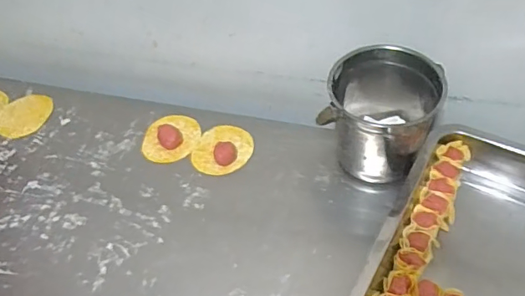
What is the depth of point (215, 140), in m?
0.689
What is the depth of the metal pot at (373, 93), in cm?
63.0
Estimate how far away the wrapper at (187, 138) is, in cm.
72.7
